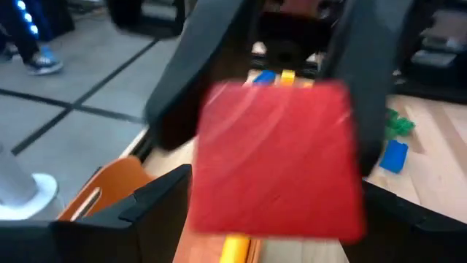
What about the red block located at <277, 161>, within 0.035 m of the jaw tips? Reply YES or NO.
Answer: NO
